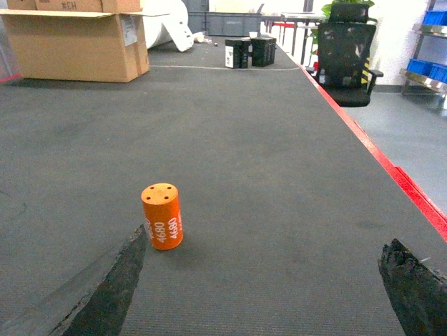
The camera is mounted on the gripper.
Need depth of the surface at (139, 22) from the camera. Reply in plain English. Its depth is about 123.3 cm.
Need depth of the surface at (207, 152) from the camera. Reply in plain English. Its depth is about 65.0 cm.
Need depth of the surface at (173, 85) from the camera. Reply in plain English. Its depth is about 116.4 cm.
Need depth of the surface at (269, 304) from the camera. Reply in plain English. Its depth is about 31.9 cm.
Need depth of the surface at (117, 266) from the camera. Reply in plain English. Its depth is about 8.2 cm.
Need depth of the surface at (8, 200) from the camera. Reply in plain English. Its depth is about 48.2 cm.
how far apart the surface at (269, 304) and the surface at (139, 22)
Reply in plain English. Roughly 126.0 cm in a straight line.
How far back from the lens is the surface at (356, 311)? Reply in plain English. I'd estimate 31.3 cm.
